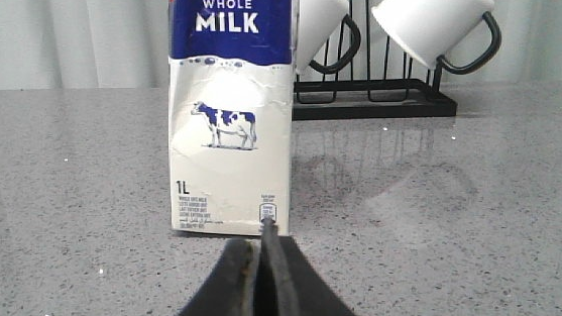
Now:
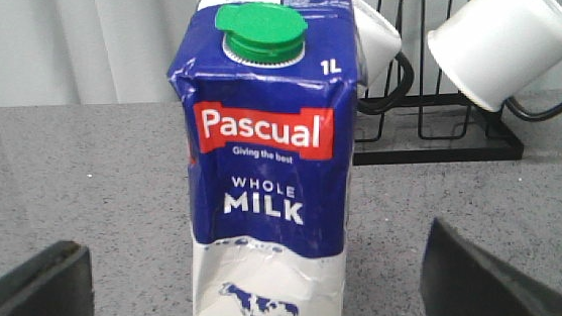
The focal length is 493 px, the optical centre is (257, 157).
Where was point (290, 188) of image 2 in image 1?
[247, 0]
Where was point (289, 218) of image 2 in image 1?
[247, 30]
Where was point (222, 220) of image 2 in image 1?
[194, 38]
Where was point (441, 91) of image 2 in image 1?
[389, 77]
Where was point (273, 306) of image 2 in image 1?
[235, 117]
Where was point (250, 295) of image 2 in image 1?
[216, 110]
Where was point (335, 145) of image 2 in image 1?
out of view
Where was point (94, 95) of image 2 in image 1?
[76, 82]
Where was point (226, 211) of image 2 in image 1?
[198, 29]
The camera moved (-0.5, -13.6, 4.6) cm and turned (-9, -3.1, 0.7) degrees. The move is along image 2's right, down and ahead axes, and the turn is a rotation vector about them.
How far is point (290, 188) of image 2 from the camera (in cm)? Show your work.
In image 1: (247, 0)
Lens distortion: small
Corrected for the turn = (247, 0) rotated by (9, 3.1, -0.7) degrees = (271, -91)
Disparity in y = -91 - 188 = -279 px
Pixels from centre = -91 - 157 = -248 px
Depth = (focal length × move down - pixels from centre × move ahead) / disparity = (493 × (-13.6) - (-248) × 4.6) / (-279) = (-6704.8 - (-1140.8)) / (-279) = -5564 / (-279) = 19.9 cm
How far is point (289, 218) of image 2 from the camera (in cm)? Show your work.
In image 1: (247, 30)
Lens distortion: small
Corrected for the turn = (247, 30) rotated by (9, 3.1, -0.7) degrees = (272, -57)
Disparity in y = -57 - 218 = -275 px
Pixels from centre = -57 - 157 = -214 px
Depth = (focal length × move down - pixels from centre × move ahead) / disparity = (493 × (-13.6) - (-214) × 4.6) / (-275) = (-6704.8 - (-984.4)) / (-275) = -5720.4 / (-275) = 20.8 cm
